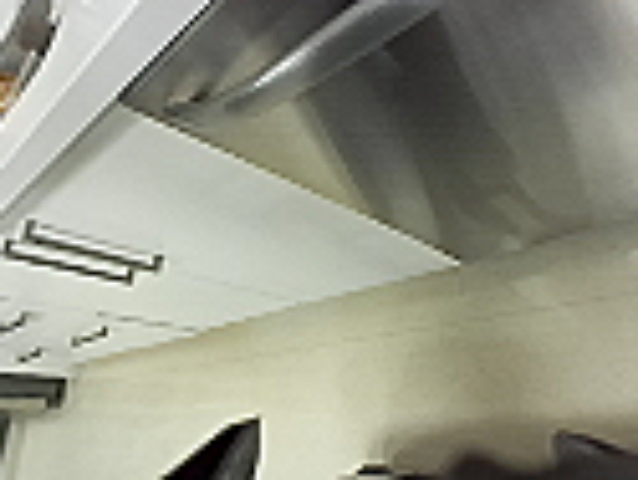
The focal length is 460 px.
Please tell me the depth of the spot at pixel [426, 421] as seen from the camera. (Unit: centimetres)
100.0
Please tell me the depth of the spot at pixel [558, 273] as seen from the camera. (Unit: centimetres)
88.9
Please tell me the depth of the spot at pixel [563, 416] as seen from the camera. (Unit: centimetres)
81.9
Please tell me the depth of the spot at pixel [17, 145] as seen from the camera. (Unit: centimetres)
49.7
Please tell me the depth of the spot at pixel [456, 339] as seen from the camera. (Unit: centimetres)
100.1
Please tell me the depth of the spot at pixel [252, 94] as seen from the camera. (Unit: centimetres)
35.7
